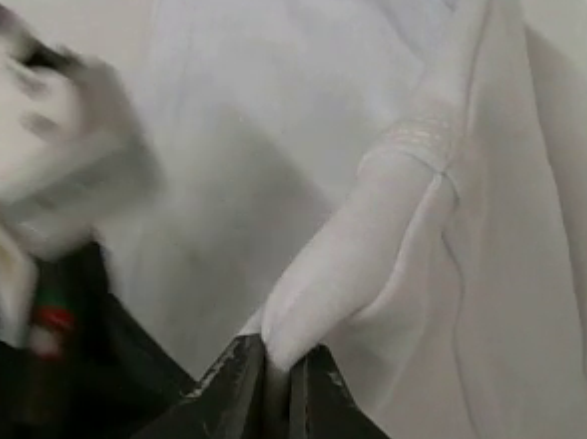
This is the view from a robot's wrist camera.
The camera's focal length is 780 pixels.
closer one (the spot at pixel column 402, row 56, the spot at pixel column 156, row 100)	The spot at pixel column 402, row 56
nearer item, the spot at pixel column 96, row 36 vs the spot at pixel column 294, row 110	The spot at pixel column 294, row 110
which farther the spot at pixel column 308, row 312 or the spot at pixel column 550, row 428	The spot at pixel column 550, row 428
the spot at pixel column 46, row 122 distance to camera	210 mm
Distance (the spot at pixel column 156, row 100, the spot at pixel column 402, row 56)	132 mm
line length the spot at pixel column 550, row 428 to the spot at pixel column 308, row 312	138 mm
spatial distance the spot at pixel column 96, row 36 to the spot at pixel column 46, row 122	205 mm
